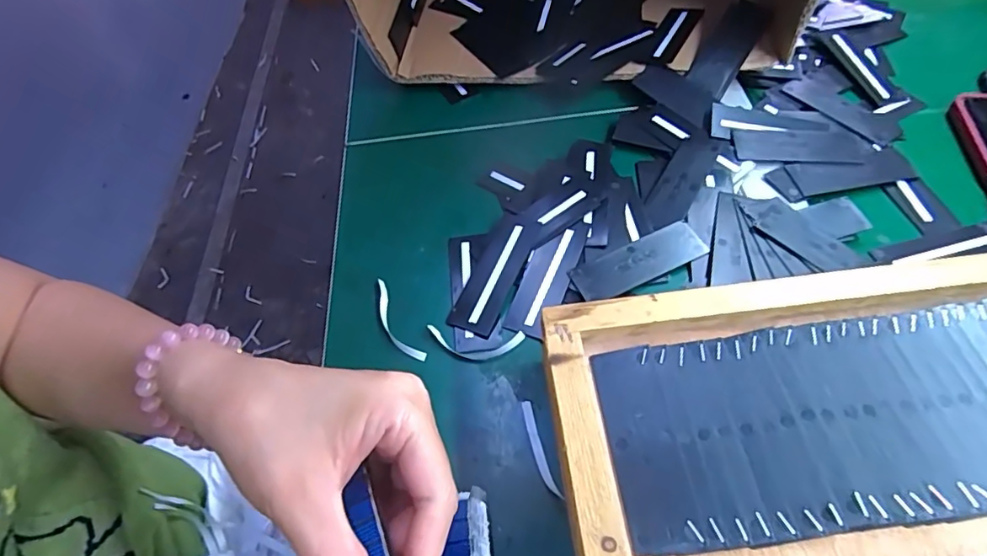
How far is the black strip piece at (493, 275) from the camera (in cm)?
36.8
